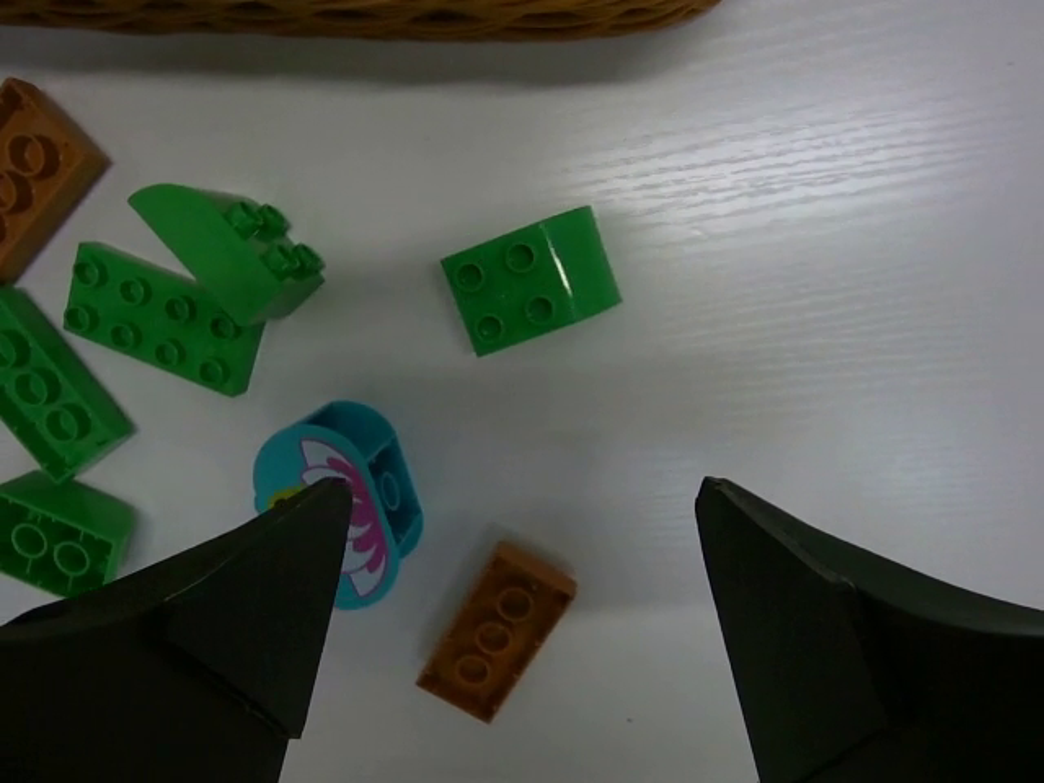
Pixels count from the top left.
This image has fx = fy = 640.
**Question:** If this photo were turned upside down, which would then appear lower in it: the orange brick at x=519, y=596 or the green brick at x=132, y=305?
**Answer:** the green brick

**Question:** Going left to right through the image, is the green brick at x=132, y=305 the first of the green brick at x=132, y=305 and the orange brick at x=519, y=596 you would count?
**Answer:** yes

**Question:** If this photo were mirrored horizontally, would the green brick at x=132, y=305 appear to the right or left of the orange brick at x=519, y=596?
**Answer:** right

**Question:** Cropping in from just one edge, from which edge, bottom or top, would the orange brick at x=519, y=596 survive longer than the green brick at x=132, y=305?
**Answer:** top

